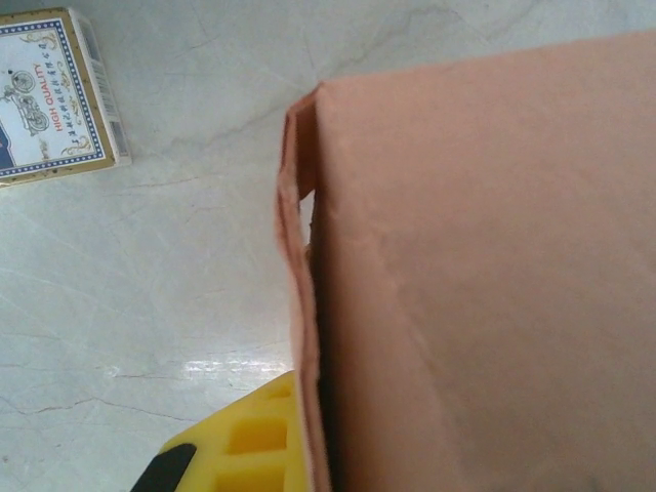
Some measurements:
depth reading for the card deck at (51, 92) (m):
0.153
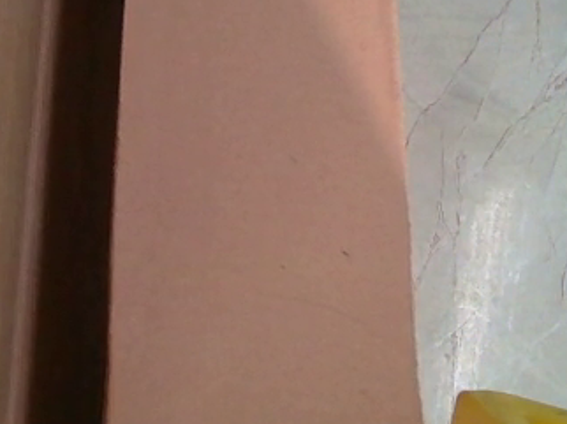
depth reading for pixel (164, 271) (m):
0.071
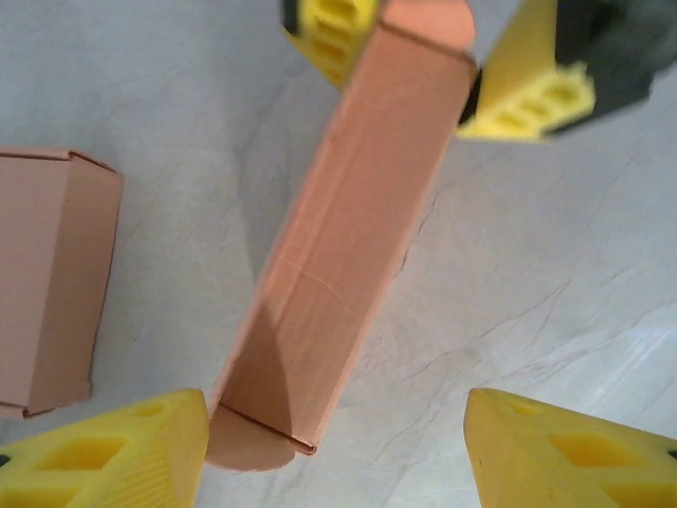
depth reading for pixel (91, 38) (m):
0.296
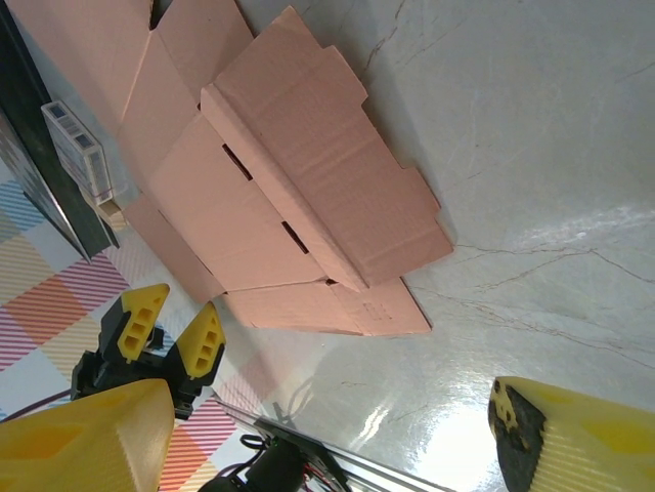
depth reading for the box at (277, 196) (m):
0.163
